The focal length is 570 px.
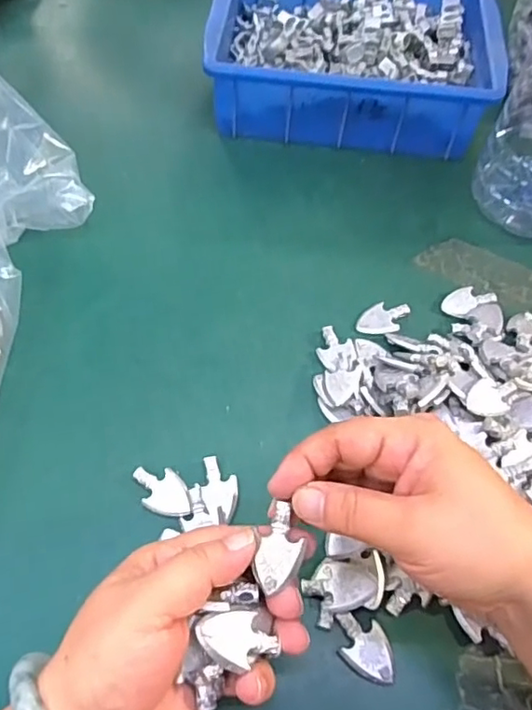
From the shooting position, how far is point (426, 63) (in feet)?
1.579

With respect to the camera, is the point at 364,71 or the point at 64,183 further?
the point at 364,71

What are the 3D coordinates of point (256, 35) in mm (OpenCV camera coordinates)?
(-9, -291, 512)

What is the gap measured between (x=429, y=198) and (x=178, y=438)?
29.2cm

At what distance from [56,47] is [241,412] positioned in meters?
0.451

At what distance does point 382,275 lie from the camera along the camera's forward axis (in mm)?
439

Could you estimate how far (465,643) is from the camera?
12.41 inches

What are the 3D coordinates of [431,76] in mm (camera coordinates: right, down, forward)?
(139, -233, 476)

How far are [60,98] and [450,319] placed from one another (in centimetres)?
40.9

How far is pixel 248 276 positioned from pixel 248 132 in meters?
0.152

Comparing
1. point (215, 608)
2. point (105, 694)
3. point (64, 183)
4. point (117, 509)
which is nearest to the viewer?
point (105, 694)

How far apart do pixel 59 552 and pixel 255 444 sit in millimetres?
129

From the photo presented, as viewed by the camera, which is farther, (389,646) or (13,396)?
(13,396)

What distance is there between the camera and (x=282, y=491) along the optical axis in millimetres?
258

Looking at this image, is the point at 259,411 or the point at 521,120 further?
the point at 521,120

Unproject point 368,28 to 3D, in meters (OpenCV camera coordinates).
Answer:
(0.088, -0.280, 0.483)

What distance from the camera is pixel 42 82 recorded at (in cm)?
53.9

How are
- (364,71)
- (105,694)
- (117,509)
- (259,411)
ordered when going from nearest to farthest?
(105,694)
(117,509)
(259,411)
(364,71)

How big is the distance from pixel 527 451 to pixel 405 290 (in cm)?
14.1

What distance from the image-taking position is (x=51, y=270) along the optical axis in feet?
1.374

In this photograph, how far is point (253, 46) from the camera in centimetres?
50.9

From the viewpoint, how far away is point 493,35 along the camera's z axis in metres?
0.482

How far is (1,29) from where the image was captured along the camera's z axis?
575 millimetres
